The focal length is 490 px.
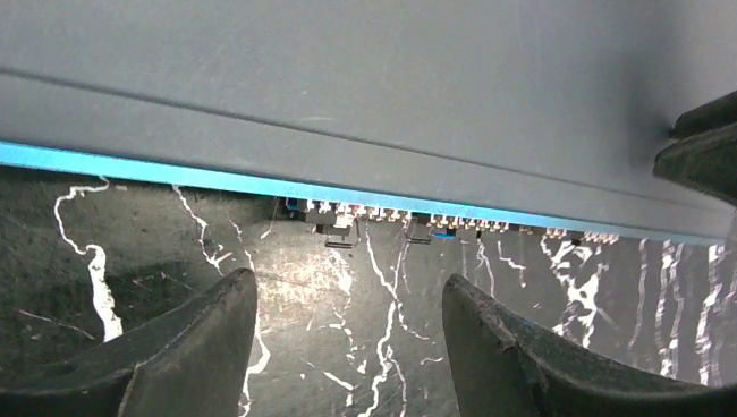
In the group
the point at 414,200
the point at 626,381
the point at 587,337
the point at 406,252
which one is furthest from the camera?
the point at 587,337

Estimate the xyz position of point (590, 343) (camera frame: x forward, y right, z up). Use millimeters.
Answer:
(312, 141, -86)

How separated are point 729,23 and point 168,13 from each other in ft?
0.957

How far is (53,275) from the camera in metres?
0.153

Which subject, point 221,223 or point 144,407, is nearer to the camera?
point 144,407

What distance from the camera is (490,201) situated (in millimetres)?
191

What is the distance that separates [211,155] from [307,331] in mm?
98

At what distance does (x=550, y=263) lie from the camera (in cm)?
28.2

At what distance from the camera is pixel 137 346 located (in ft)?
0.279

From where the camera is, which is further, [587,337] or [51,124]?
[587,337]

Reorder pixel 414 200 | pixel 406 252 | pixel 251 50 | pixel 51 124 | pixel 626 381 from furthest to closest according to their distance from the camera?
pixel 406 252
pixel 414 200
pixel 251 50
pixel 51 124
pixel 626 381

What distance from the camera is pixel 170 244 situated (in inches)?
6.75

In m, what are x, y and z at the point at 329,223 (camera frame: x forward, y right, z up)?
(0.177, -0.014, -0.006)

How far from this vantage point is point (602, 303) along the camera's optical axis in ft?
1.030

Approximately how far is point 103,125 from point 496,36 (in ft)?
0.449

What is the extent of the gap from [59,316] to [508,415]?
0.144 metres

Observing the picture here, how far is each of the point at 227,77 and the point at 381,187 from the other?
60 millimetres

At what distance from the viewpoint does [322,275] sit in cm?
20.5

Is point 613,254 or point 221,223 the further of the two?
point 613,254

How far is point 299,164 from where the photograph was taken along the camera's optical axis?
0.148 meters

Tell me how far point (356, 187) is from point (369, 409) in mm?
121

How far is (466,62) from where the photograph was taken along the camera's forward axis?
0.178 m

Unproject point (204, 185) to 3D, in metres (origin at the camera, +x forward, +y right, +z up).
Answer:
(0.134, -0.045, 0.006)
